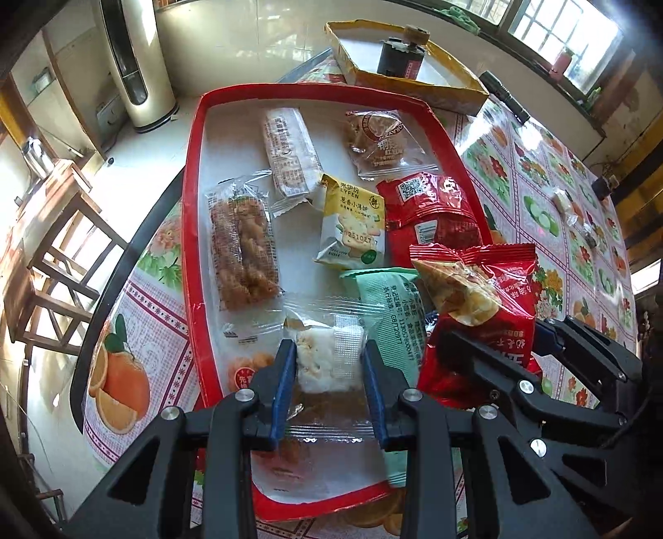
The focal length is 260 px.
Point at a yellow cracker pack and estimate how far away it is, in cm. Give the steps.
Location: (354, 224)
Edge pixels: (348, 269), (355, 185)
Span in the image = √((355 - 348)² + (269 - 185)²) = 84 px
Actual span ≈ 5.2 cm
Distance from the camera = focal length × actual span / span in the image = 260 × 5.2 / 84 = 16.1 cm
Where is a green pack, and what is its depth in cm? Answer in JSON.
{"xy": [390, 307], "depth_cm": 13.0}
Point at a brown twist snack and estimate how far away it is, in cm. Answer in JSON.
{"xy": [243, 249], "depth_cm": 13.4}
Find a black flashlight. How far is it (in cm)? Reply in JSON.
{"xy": [504, 95], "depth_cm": 36.2}
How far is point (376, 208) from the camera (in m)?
0.159
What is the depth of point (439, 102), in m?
0.234
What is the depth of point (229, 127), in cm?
15.4
